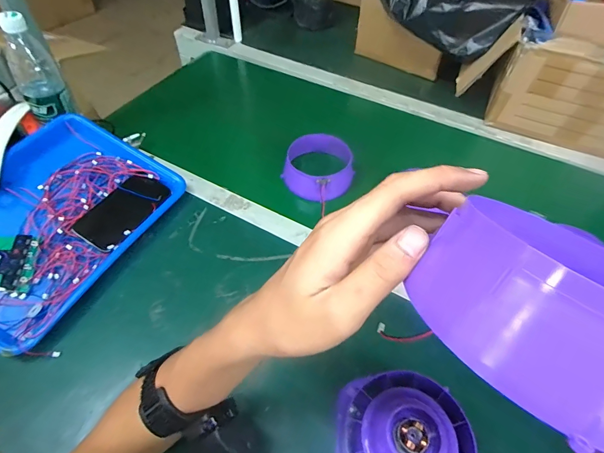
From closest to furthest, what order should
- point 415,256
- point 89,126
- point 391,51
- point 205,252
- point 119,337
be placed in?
point 415,256 → point 119,337 → point 205,252 → point 89,126 → point 391,51

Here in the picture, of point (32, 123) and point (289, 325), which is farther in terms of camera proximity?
point (32, 123)

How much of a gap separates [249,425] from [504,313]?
34.3 centimetres

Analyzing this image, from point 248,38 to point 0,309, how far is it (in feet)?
2.707

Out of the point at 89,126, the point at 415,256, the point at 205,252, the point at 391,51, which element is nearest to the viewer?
the point at 415,256

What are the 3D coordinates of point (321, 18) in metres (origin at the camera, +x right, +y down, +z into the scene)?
(0.056, -0.602, 1.017)

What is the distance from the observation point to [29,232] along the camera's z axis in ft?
1.657

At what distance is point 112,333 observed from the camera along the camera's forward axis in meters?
0.458

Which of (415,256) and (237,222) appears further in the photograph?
(237,222)

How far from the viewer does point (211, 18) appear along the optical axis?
35.25 inches

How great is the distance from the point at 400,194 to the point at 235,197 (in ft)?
1.497

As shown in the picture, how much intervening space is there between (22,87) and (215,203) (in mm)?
361

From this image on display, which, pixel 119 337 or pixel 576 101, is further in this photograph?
pixel 576 101

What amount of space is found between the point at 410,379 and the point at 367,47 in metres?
0.777

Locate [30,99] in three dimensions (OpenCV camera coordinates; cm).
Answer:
(-45.1, -21.2, 58.4)

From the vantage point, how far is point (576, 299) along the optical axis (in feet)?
0.470

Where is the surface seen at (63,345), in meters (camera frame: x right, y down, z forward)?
(-0.301, 0.149, 0.444)

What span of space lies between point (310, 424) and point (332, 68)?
35.27 inches

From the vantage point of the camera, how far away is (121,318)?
468mm

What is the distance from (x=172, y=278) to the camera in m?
0.502

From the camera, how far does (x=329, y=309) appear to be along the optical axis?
18.0cm

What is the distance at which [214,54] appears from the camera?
975mm

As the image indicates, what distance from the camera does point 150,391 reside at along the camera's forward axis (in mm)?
275
